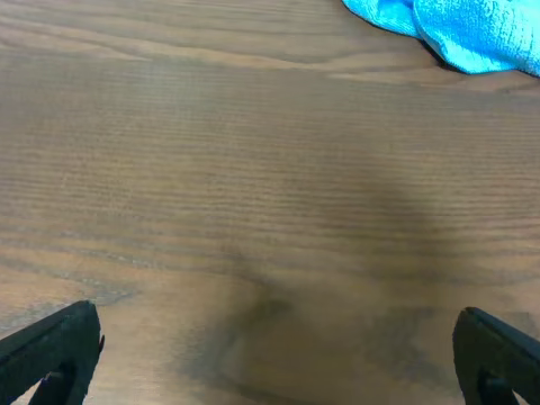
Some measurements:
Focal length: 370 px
### How far is the blue cloth at (493, 35) displaced vertically from the end effector's aim, in the end effector frame? Use mm.
up by 72 mm

### In image terms, is the blue cloth at (493, 35) left of the end effector?
no

### How far past the fingertips, in the pointing direction, is the blue cloth at (493, 35)? Use mm.
245 mm

